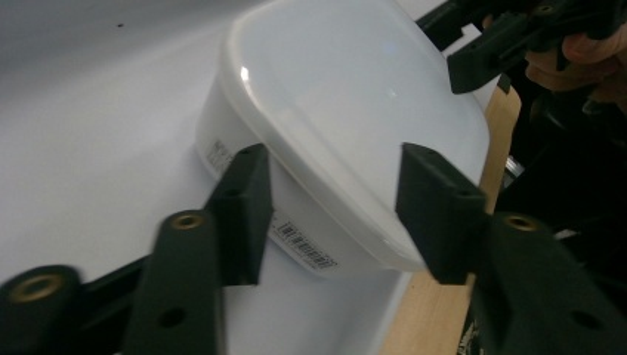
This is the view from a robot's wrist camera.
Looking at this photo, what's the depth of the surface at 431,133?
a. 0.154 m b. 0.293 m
a.

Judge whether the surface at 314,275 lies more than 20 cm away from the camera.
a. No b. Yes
a.

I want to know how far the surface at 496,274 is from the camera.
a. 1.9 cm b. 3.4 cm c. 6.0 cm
c.

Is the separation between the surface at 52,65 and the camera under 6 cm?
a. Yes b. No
b.

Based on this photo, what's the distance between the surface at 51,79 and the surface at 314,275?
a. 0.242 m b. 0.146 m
b.

